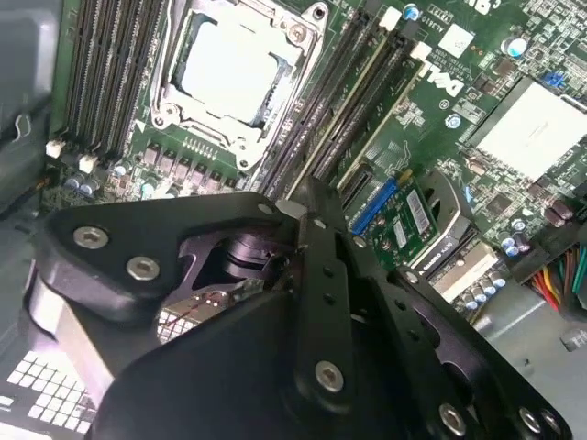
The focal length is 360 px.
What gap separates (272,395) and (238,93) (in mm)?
168

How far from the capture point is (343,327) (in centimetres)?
7.8

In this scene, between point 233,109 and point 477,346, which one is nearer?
point 477,346

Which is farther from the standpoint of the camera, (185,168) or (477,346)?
(185,168)

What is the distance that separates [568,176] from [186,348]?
243mm

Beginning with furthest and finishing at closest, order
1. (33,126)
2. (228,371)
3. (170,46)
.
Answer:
(33,126)
(170,46)
(228,371)

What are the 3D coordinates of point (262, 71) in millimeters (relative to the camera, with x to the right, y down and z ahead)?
(-15, -76, 190)

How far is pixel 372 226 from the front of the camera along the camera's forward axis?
0.734 ft

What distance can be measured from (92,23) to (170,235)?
16.6 centimetres

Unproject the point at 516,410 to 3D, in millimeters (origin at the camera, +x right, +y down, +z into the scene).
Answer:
(51, 44, 82)

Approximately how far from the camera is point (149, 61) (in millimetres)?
197

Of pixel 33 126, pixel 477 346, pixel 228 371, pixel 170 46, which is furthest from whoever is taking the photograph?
pixel 33 126

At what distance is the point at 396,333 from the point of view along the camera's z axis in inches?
3.30

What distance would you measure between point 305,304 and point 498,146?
6.80 inches

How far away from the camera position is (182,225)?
9.0cm

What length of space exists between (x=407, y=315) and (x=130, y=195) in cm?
21.5

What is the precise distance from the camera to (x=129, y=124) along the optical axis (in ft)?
0.720

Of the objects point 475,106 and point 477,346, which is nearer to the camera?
point 477,346

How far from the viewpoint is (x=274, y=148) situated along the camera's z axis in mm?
221

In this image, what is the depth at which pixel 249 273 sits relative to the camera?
0.365ft

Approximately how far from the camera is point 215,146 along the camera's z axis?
22.4 centimetres

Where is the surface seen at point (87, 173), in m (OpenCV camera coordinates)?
(-0.138, -0.029, 0.243)

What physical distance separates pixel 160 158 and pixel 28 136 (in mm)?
76
